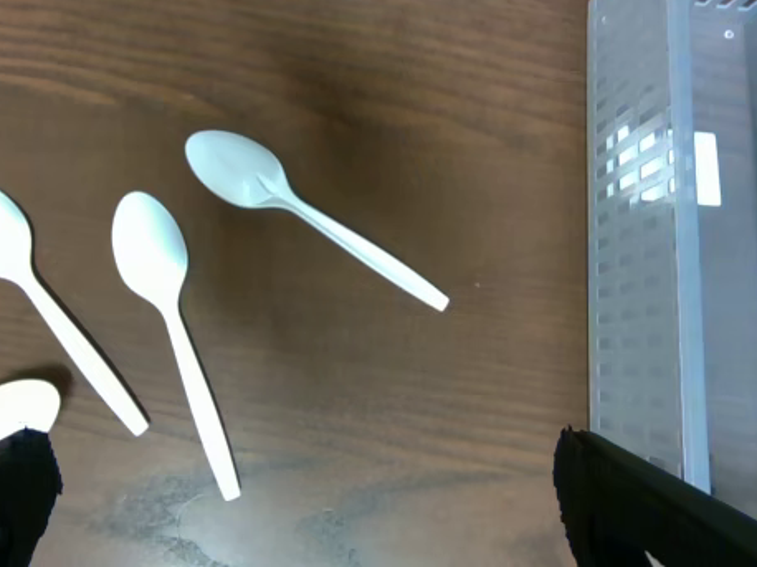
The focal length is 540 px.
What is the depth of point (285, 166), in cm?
30.1
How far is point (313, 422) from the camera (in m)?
0.279
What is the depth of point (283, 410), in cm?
27.9
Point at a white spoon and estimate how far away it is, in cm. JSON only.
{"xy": [151, 253], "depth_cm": 28.5}
